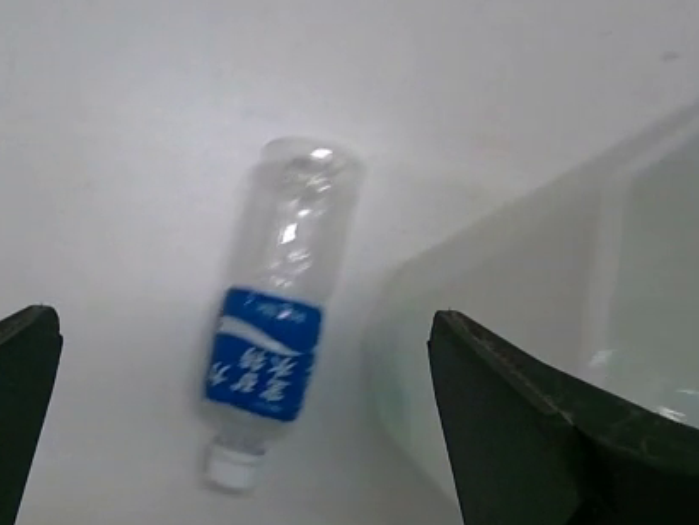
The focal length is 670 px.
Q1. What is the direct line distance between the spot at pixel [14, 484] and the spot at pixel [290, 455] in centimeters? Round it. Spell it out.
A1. Thirty-three centimetres

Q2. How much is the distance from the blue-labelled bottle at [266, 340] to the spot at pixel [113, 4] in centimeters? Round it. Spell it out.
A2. Twenty-five centimetres

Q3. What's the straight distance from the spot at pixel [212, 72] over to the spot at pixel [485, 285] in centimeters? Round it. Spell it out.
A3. Twenty-four centimetres

